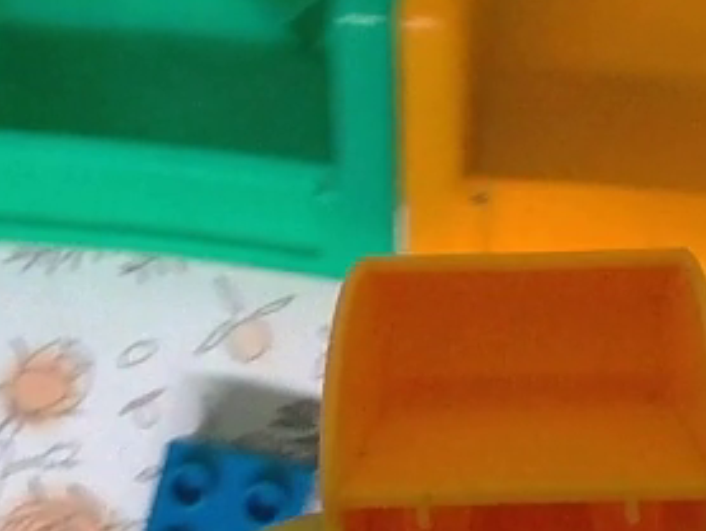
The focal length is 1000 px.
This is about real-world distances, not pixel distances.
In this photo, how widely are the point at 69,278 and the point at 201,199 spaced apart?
0.060 metres

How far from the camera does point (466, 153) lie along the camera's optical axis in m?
0.182

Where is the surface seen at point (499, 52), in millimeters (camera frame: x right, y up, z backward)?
(34, 50, -230)

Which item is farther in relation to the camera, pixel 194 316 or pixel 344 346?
pixel 194 316

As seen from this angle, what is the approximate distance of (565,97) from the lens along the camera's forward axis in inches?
8.93

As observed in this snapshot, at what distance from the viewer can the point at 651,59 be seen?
0.225 meters

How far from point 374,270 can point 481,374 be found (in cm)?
1.7

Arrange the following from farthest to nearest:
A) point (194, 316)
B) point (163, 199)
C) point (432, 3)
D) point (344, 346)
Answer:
point (194, 316)
point (163, 199)
point (432, 3)
point (344, 346)

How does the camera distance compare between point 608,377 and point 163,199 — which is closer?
point 608,377

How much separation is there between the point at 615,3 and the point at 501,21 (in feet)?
0.091

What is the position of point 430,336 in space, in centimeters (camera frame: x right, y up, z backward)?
(0.8, -0.7, -10.0)

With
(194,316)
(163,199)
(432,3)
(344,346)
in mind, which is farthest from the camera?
(194,316)

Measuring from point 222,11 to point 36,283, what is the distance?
7.7cm

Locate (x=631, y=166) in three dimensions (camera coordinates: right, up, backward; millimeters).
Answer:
(65, 23, -224)

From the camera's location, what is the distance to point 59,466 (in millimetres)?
243

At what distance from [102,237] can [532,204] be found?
88mm

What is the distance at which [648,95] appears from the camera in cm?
22.4

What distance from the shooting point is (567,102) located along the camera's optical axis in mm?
227

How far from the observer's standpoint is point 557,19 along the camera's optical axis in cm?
22.9

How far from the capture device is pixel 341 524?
0.083 m

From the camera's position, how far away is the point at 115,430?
242 millimetres

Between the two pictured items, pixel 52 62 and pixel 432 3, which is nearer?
pixel 432 3
